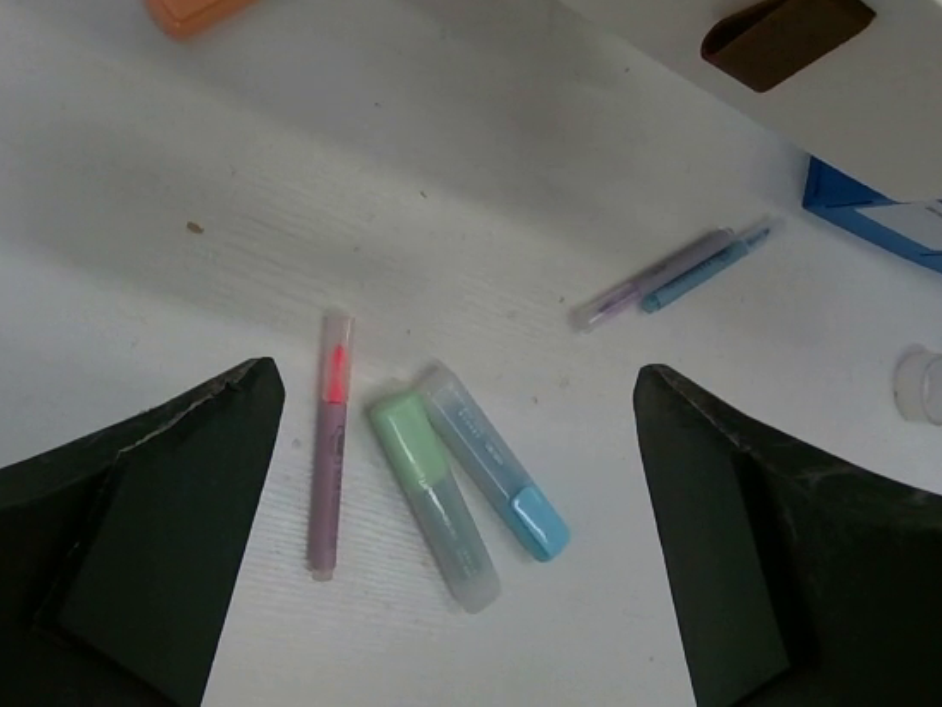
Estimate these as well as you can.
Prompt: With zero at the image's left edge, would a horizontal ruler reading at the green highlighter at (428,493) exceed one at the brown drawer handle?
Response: no

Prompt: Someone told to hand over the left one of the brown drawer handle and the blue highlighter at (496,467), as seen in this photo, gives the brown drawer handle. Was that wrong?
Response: yes

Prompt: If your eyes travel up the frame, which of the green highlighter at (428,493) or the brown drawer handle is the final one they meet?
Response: the brown drawer handle

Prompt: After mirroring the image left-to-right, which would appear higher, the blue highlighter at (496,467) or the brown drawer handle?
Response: the brown drawer handle

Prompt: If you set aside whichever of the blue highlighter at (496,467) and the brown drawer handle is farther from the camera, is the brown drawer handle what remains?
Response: yes

